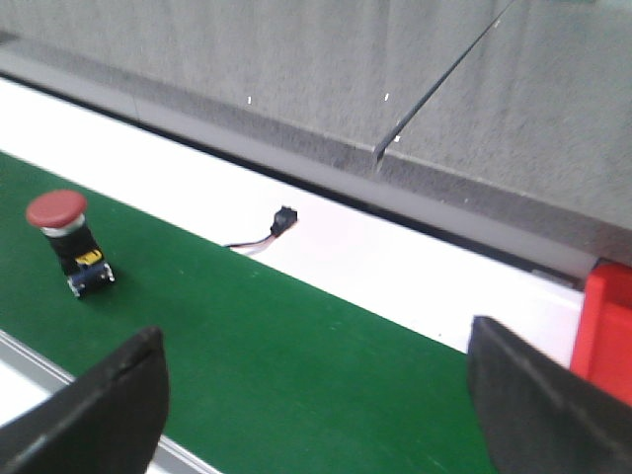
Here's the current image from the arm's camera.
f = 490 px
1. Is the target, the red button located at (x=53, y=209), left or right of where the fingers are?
left
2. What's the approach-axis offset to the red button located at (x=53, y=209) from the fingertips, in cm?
21
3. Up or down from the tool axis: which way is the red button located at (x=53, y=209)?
down
